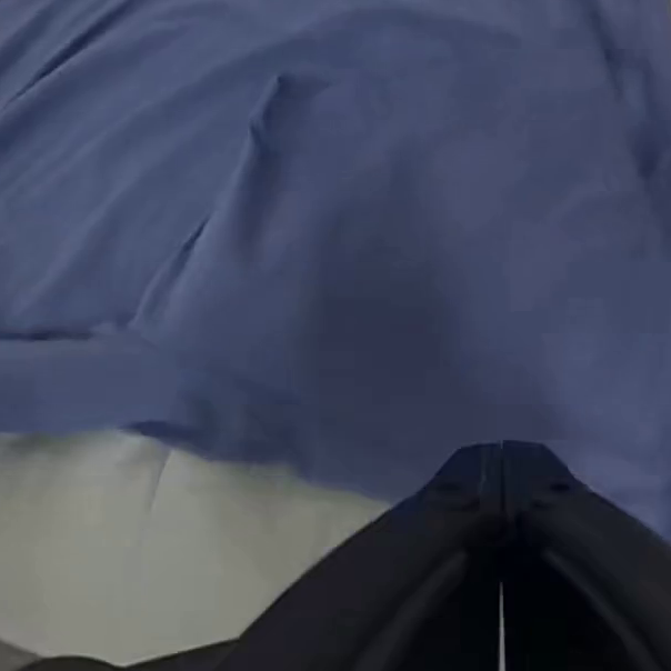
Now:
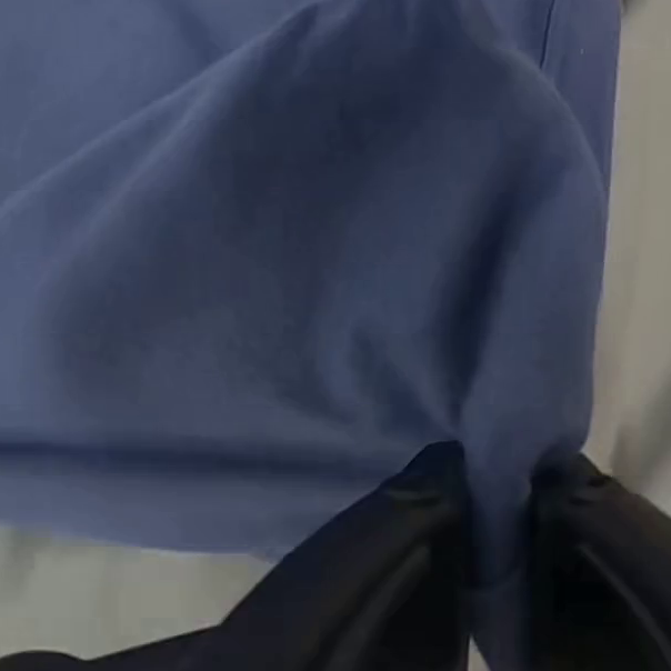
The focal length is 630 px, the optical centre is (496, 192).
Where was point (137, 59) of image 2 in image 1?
[407, 119]
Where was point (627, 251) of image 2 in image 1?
out of view
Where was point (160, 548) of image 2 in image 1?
hidden
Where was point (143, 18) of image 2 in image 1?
[405, 91]
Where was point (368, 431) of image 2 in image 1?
[652, 347]
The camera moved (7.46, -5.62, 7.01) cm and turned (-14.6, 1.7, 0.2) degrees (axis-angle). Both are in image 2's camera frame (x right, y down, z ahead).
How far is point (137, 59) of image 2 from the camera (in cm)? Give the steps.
In image 1: (407, 119)
Lens distortion: too large to triangulate
Depth by eye ≈ 19.1 cm
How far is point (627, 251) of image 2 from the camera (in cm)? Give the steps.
In image 1: out of view, so can't triangulate
Depth by eye ≈ 15.0 cm
